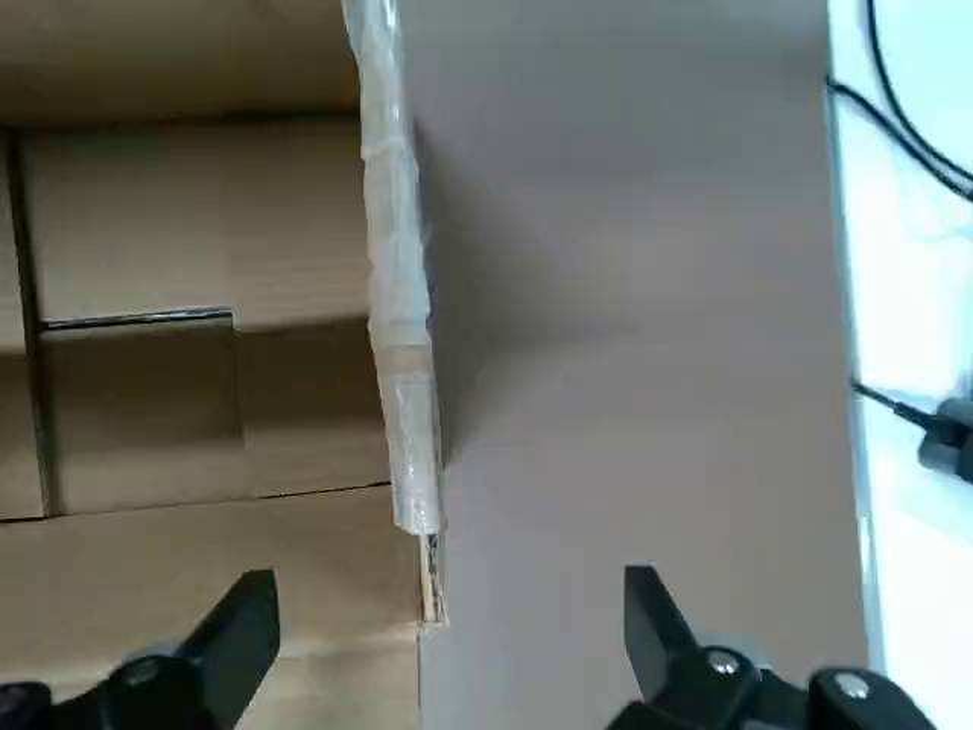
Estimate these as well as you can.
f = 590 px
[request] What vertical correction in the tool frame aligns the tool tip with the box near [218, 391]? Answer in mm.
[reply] up: 17 mm
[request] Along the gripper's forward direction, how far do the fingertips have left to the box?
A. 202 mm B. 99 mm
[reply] A.
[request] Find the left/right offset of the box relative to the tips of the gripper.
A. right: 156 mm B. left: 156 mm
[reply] B.
